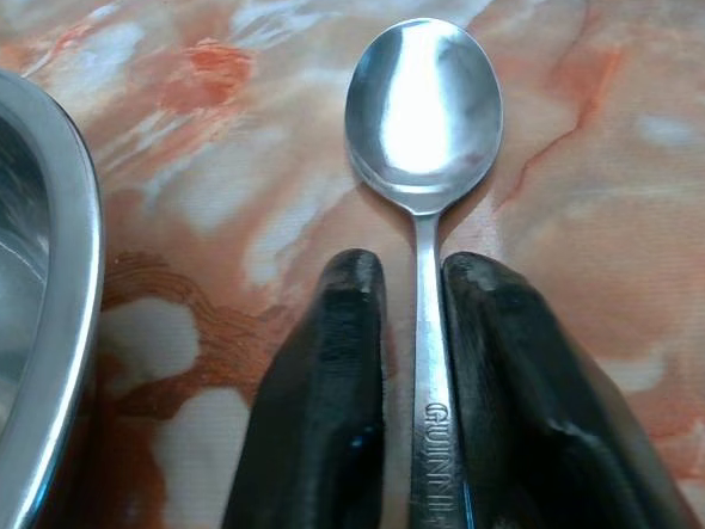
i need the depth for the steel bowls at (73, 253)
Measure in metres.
0.066 metres

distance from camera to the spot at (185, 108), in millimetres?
158 millimetres

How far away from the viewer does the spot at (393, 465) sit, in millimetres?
93 millimetres

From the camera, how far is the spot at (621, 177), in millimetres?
115 millimetres

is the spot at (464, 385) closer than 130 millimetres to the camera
yep

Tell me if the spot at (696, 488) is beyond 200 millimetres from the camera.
nope

